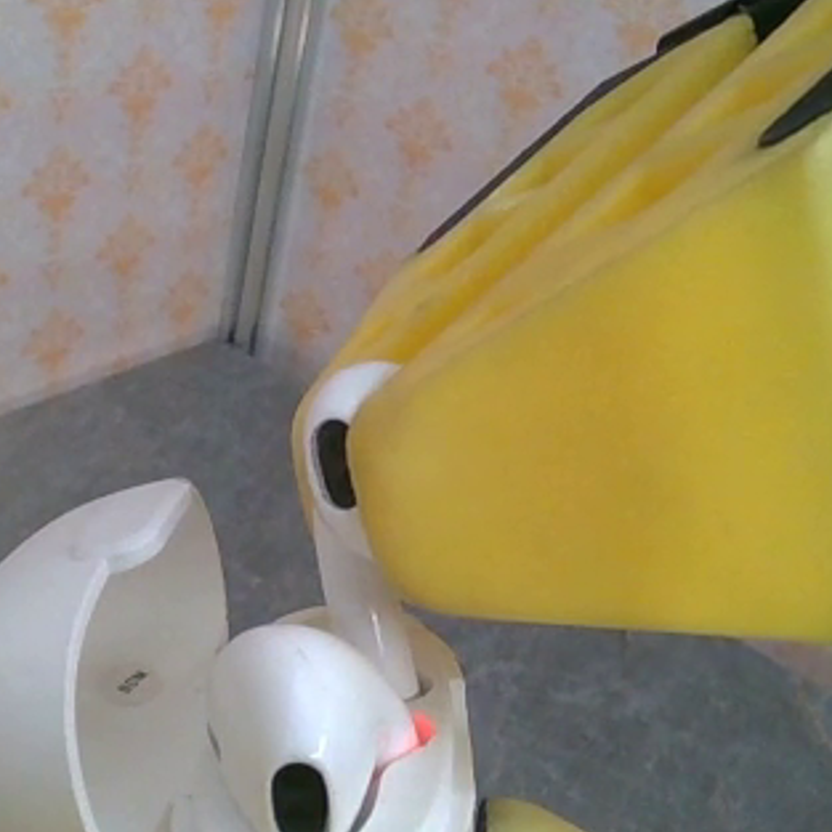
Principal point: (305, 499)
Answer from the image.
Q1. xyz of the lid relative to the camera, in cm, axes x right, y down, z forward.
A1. (-1.8, 1.6, 7.7)

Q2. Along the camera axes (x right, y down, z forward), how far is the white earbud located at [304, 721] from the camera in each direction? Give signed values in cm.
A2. (0.0, 1.5, 6.9)

